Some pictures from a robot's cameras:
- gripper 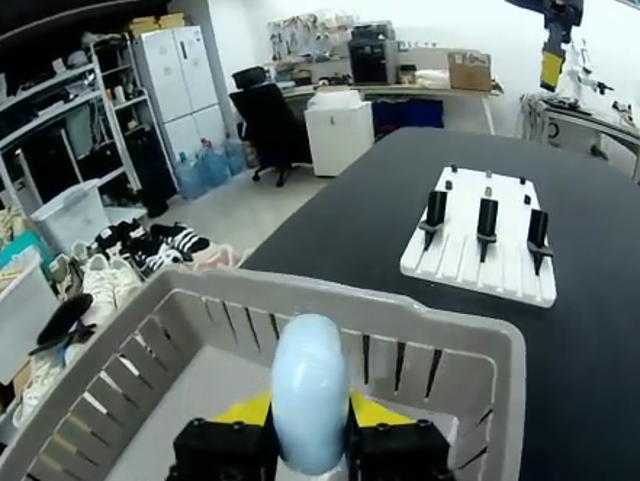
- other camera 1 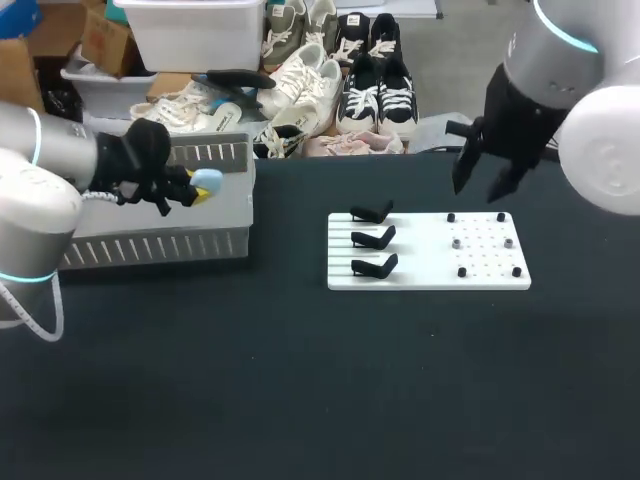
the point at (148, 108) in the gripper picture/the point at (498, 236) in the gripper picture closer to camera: point at (498, 236) in the gripper picture
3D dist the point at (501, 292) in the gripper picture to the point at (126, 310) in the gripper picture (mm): 305
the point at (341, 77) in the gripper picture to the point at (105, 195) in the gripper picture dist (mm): 2703
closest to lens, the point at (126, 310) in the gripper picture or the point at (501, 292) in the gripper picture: point at (126, 310) in the gripper picture
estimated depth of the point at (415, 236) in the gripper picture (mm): 327
